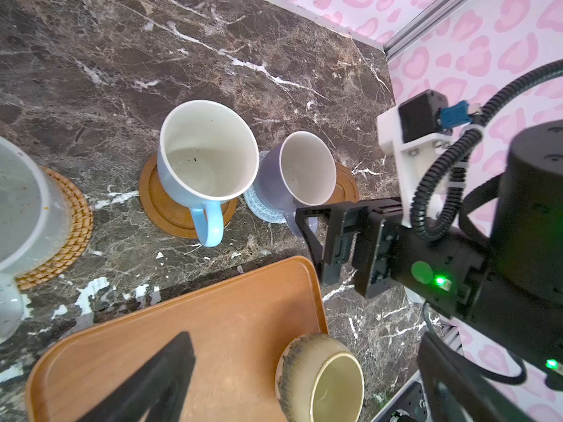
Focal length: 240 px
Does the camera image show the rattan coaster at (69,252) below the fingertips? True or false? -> false
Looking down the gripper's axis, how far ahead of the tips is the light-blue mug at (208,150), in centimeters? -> 21.5 cm
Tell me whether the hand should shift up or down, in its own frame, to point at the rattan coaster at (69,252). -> down
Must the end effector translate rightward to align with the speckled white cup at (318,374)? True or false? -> true
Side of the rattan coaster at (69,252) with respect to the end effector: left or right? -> left
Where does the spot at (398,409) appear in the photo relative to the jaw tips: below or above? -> below
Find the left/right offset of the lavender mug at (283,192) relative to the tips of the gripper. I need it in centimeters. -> left: 2.5 cm
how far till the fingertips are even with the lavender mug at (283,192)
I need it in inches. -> 7.6 in
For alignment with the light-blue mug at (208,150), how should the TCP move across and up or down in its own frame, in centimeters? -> left: 11.2 cm and up: 2.2 cm
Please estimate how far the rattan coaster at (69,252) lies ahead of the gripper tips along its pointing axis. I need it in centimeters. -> 11.7 cm
